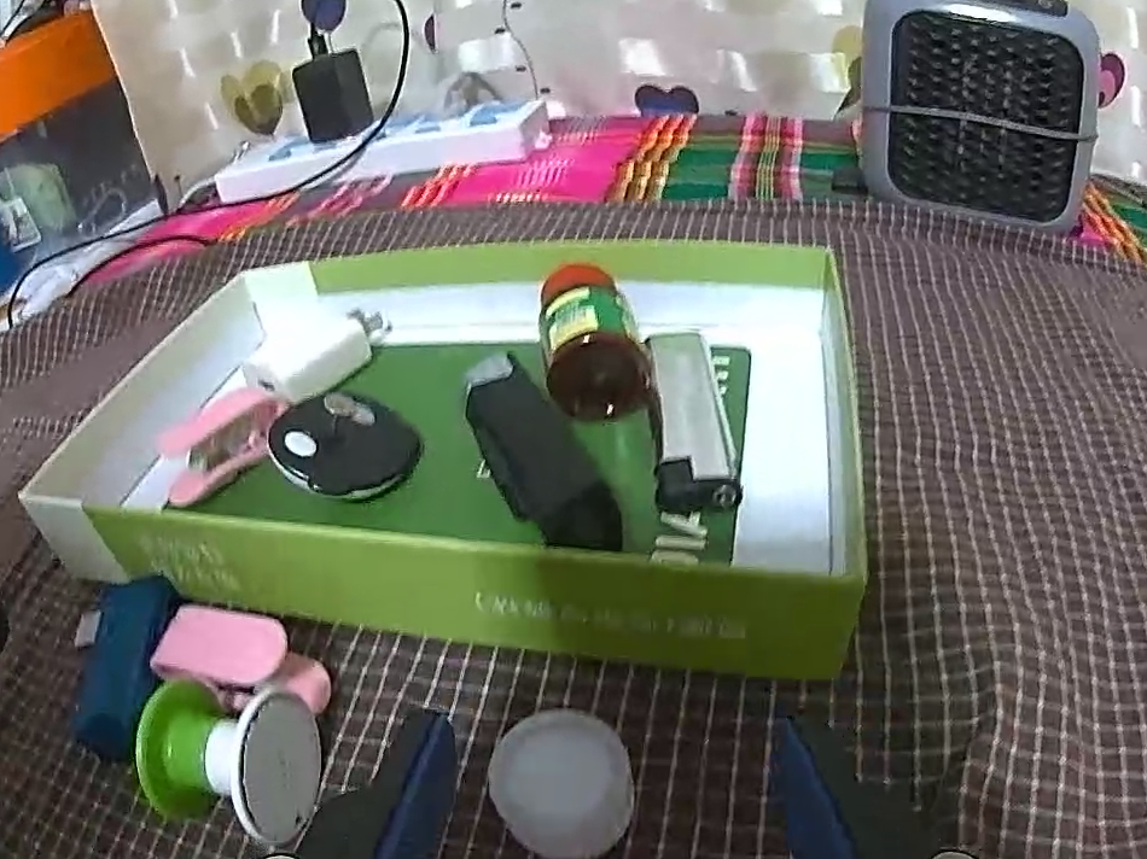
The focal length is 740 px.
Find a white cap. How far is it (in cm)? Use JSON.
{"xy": [562, 782], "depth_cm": 13.4}
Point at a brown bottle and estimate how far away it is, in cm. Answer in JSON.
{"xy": [595, 327], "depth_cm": 20.8}
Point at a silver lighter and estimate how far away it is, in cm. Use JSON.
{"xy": [694, 418], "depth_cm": 20.9}
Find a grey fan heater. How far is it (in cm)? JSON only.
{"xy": [976, 104], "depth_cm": 26.9}
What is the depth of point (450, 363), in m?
0.26
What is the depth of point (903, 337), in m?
0.26
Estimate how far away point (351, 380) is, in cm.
26.1
